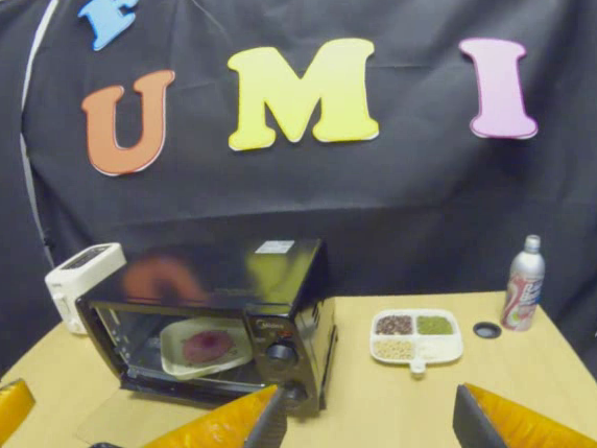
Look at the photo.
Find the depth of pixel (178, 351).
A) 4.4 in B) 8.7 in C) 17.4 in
C
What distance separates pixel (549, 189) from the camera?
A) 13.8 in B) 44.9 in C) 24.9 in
C
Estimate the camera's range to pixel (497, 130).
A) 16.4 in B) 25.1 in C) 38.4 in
B
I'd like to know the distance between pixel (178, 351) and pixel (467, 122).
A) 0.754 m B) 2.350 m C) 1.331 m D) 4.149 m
A
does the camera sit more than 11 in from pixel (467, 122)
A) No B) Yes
B
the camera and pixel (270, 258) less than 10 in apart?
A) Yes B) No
B
